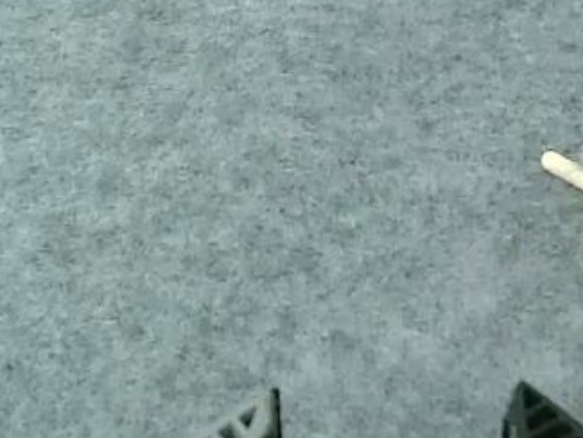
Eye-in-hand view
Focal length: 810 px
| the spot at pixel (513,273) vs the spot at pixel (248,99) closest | The spot at pixel (513,273). |
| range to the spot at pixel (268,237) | 21 cm. |
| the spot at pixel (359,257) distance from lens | 20 cm. |
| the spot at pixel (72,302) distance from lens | 20 cm. |
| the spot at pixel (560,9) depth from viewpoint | 24 cm. |
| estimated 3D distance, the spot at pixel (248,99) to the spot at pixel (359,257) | 6 cm. |
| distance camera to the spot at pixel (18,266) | 21 cm. |
